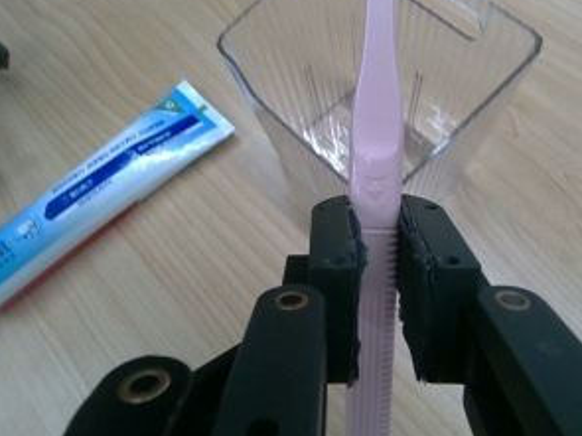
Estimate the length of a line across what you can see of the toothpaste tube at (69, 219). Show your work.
Actual size ≈ 3.5 cm
Opposite edges: (48, 191), (83, 239)
Size in pixels = √((83 − 48)² + (239 − 191)²) = 59 px
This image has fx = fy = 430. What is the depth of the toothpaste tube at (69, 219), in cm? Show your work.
Distance = focal length × actual size ÷ size in pixels = 430 × 3.5 ÷ 59 = 25.5 cm
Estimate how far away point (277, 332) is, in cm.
6.3
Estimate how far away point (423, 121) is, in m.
0.275
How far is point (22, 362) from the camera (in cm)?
25.3
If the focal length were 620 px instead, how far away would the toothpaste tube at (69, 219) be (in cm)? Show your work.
Distance = focal length × actual size ÷ size in pixels = 620 × 3.5 ÷ 59 = 36.8 cm
